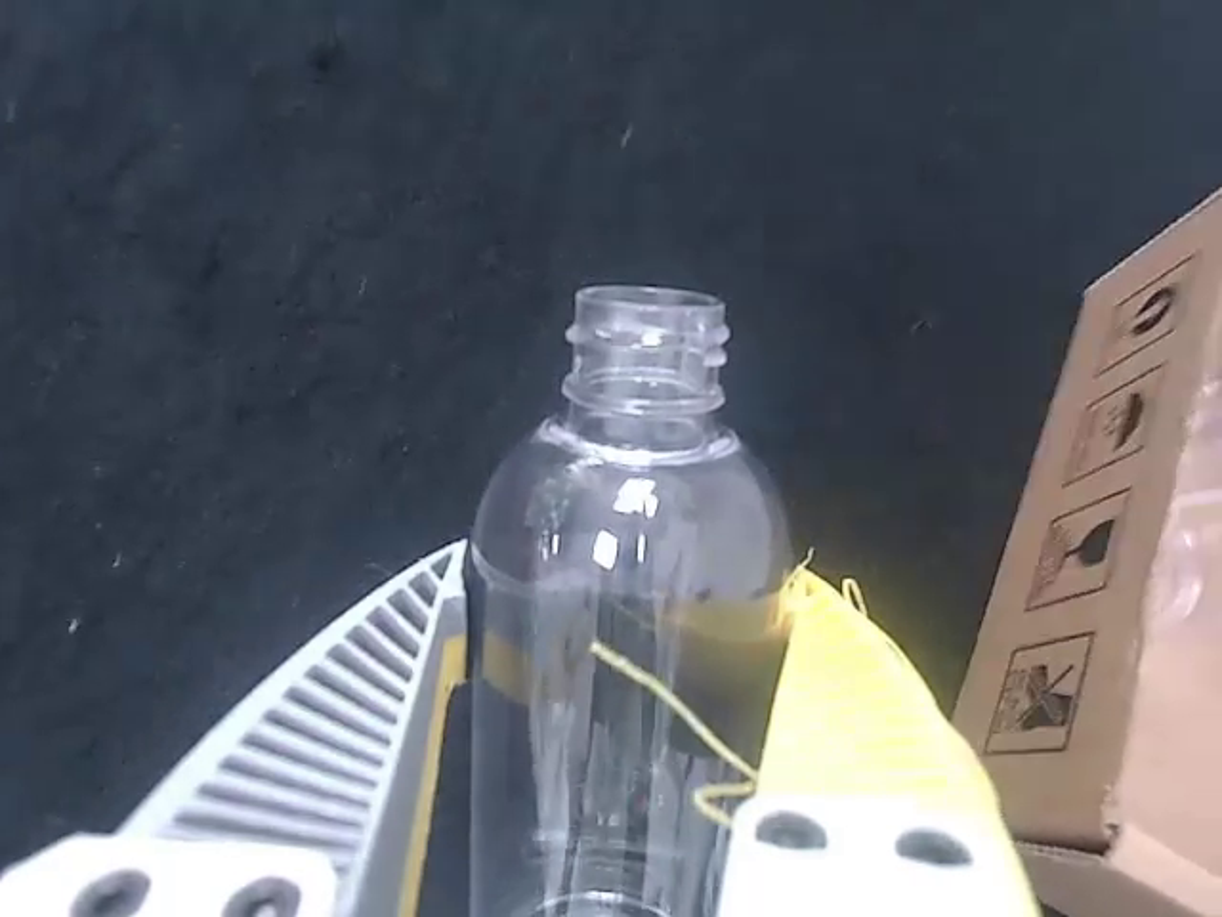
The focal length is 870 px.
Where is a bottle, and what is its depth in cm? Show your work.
Position in the image: (631, 533)
Edges: (468, 601), (778, 601)
Size in the image = 778 - 468 = 310 px
Real size: about 4.1 cm
Distance = focal length * real size / size in the image = 870 * 4.1 / 310 = 11.5 cm
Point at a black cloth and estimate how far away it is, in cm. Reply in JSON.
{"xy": [302, 228], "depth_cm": 18.9}
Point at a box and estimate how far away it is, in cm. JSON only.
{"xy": [1089, 711], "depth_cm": 14.5}
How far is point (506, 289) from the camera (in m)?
0.194
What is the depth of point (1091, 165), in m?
0.246
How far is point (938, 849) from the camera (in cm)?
7.9
